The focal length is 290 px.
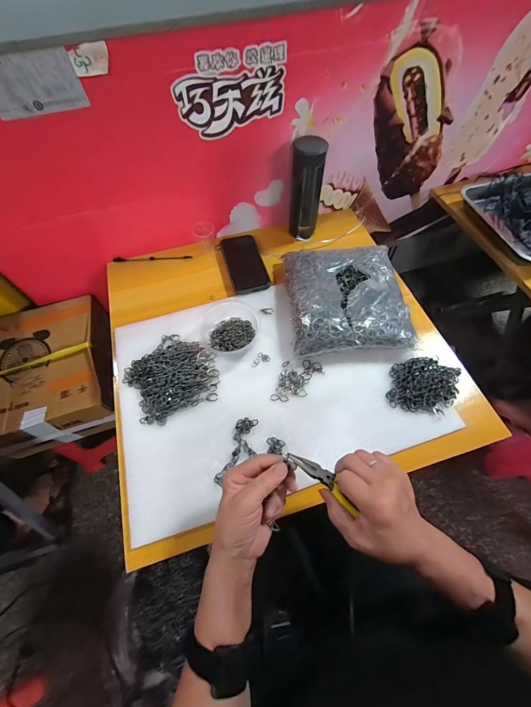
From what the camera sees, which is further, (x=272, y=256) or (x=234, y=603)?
(x=272, y=256)

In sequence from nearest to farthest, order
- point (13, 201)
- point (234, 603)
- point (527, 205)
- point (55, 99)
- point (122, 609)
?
point (234, 603) < point (55, 99) < point (13, 201) < point (527, 205) < point (122, 609)

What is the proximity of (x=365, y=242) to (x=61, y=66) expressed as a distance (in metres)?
0.621

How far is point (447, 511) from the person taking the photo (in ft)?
2.764

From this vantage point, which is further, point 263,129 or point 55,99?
point 263,129

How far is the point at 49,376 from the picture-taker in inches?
26.61

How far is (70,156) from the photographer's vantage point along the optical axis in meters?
0.521

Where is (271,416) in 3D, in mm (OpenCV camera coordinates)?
(9, 106, 489)

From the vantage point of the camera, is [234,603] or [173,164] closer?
[234,603]

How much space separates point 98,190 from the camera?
0.575 meters

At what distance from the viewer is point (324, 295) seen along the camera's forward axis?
22.29 inches

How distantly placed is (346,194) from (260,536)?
0.748m

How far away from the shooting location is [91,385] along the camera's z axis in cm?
65.7

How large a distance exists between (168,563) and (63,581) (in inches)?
14.46

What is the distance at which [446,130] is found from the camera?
65.0cm

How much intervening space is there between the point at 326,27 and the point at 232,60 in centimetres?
15.7

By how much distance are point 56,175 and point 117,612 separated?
1.035m

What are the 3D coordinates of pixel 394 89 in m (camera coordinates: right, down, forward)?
(0.246, -0.503, 0.556)

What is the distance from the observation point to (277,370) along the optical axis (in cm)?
53.0

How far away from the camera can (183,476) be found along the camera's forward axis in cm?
45.7

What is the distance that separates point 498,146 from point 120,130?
0.855 metres

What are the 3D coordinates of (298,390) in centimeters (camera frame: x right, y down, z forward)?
(5.7, 6.5, 51.1)

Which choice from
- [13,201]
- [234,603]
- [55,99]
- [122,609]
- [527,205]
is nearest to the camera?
[234,603]
